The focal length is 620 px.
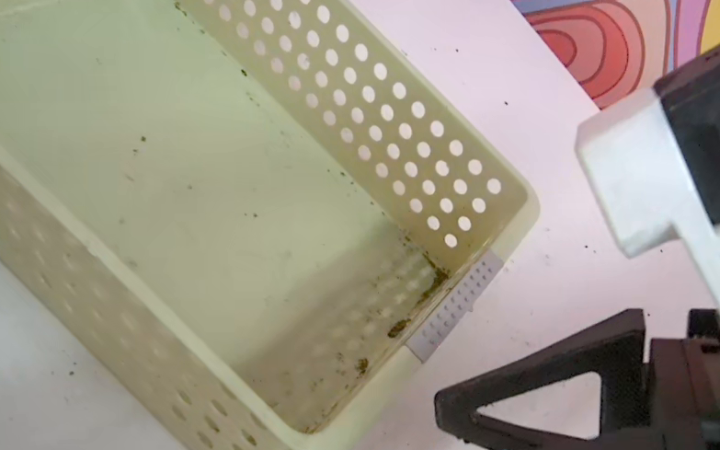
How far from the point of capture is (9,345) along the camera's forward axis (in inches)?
10.48

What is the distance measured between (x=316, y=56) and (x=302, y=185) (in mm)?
72

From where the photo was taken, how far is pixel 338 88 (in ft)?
1.29

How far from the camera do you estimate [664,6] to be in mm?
621

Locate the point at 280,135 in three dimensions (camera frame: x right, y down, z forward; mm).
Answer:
(-47, -49, 408)

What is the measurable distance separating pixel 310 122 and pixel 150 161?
108mm

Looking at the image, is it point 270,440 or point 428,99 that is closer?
point 270,440

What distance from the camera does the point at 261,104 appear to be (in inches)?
16.46

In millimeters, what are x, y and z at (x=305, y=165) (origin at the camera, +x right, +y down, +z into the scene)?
(-31, -32, 401)

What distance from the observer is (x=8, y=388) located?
0.26 m

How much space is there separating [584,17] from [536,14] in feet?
0.20

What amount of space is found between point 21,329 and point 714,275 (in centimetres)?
26.4

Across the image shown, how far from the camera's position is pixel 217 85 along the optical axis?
1.346ft

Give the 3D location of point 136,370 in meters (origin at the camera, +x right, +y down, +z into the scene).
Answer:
(-0.088, 0.056, 0.252)

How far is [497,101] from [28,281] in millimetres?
394

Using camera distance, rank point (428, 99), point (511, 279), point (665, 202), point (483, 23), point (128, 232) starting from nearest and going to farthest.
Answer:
point (665, 202), point (128, 232), point (428, 99), point (511, 279), point (483, 23)

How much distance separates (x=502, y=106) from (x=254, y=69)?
22.8cm

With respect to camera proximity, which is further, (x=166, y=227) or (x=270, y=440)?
(x=166, y=227)

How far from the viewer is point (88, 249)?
0.711 feet

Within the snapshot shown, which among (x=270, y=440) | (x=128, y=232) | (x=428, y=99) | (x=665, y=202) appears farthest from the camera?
(x=428, y=99)

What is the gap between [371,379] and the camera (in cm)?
22.5

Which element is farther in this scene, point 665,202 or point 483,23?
point 483,23

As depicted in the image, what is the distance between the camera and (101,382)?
0.888 ft
